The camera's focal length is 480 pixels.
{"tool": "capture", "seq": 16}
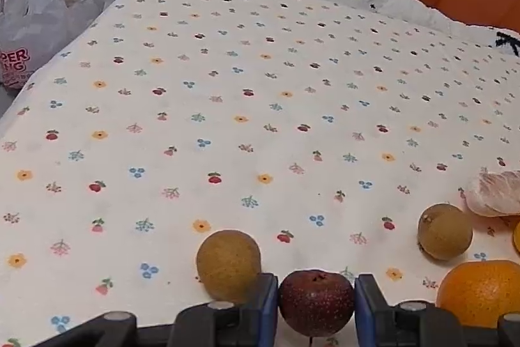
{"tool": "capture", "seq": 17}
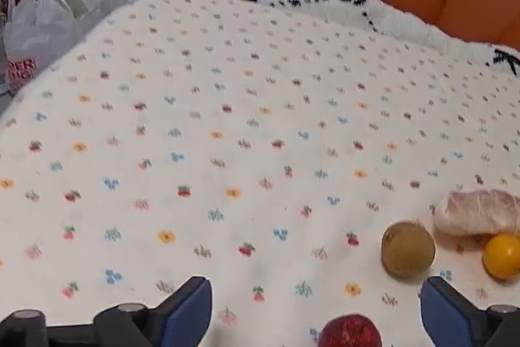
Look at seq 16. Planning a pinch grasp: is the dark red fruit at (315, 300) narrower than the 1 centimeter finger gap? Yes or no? No
